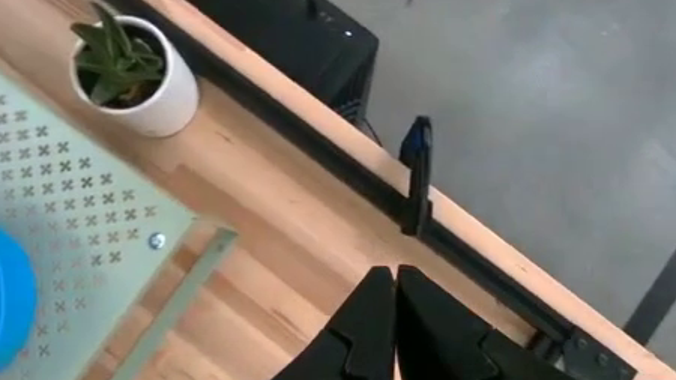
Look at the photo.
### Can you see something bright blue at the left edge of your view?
Yes, part of a bright blue rounded object is visible at the left edge.

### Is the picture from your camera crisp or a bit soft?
The picture is a bit soft, with fine details slightly blurred.

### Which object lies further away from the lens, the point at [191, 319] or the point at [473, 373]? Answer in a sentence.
The farther one is the point at [191, 319].

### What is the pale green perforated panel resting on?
It is resting on a wooden tabletop.

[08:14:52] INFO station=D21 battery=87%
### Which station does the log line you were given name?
The log line names station D21.

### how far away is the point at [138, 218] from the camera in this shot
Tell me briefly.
About 283 millimeters.

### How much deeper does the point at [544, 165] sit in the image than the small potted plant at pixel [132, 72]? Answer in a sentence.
My estimate is 909 millimeters.

